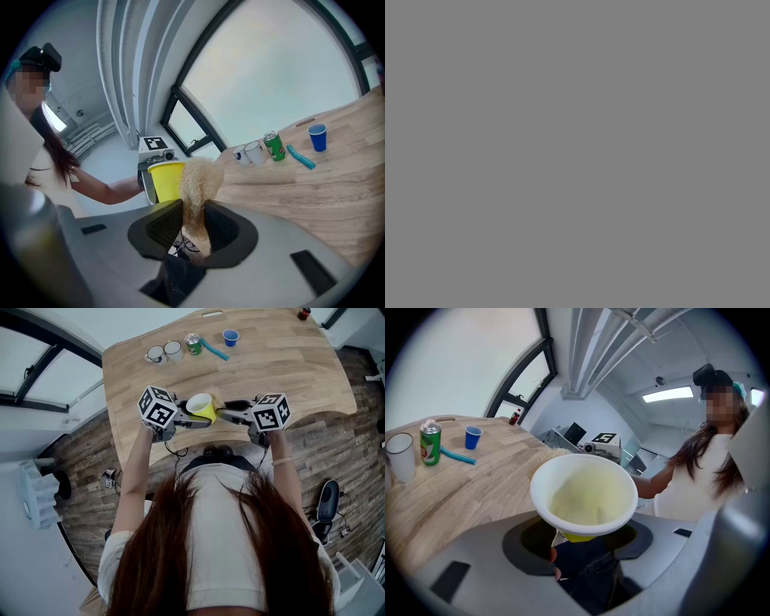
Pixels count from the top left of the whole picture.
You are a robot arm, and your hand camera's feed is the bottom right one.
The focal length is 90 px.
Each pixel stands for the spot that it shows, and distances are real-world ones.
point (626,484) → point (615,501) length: 17 mm.
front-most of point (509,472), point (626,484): Point (626,484).
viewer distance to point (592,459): 83 mm.
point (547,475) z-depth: 72 mm.
